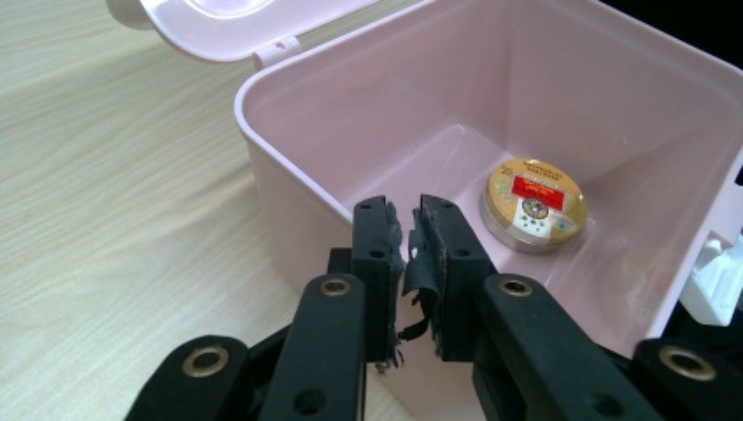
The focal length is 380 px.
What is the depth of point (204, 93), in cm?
32.2
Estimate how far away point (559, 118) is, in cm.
27.2
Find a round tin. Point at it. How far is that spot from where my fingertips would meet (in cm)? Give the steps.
Where the fingertips would meet: at (403, 235), depth ≈ 11.4 cm
Round tin: at (533, 204), depth ≈ 26.0 cm
Ahead = object depth - fingertip depth = 26.0 - 11.4 = 14.6 cm
Right of the fingertips ≈ 10.1 cm
Down from the fingertips ≈ -1.2 cm
Distance = √(ahead² + right² + down²) = √(14.6² + 10.1² + (-1.2)²) = 17.8 cm
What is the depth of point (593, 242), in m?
0.28
